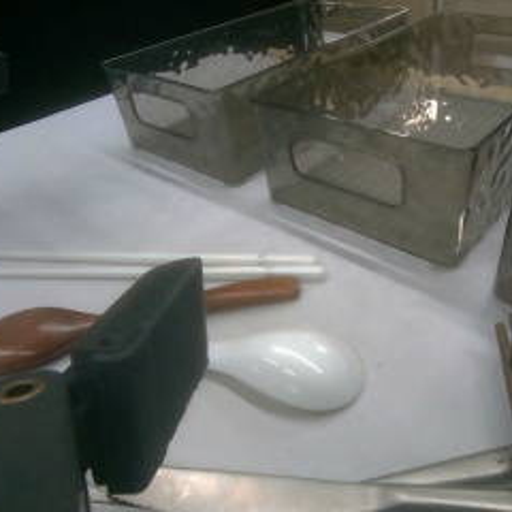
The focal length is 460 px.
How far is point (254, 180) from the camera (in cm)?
36.9
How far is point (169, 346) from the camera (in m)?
0.082
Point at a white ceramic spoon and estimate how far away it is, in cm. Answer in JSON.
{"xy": [293, 370], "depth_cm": 21.9}
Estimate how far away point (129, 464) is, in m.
0.072
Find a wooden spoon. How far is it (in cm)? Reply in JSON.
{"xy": [35, 331], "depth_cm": 23.9}
